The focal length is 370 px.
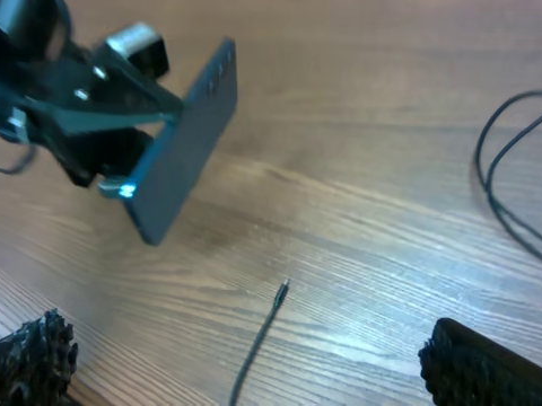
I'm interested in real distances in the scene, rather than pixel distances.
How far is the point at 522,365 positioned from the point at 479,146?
0.395 metres

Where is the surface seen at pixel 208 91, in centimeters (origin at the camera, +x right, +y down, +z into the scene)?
(-4.4, -7.8, 25.6)

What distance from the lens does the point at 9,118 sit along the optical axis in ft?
0.823

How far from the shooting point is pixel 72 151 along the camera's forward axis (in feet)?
0.831

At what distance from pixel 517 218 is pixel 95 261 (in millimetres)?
523

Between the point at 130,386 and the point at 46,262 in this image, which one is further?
the point at 46,262

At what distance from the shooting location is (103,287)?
1.628ft

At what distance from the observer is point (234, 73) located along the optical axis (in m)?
0.294

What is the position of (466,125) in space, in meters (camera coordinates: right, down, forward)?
(0.221, -0.088, 0.422)

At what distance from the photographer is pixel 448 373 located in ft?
0.290

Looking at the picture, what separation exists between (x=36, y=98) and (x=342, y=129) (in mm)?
346

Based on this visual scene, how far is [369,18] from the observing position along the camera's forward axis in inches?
20.41

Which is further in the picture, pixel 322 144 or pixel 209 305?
pixel 322 144

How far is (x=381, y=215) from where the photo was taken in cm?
41.6

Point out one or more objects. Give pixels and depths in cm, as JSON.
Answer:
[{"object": "phone", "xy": [183, 142], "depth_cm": 24.6}]

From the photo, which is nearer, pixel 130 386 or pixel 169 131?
pixel 169 131

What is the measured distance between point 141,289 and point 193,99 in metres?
0.322

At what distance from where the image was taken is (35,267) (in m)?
0.546
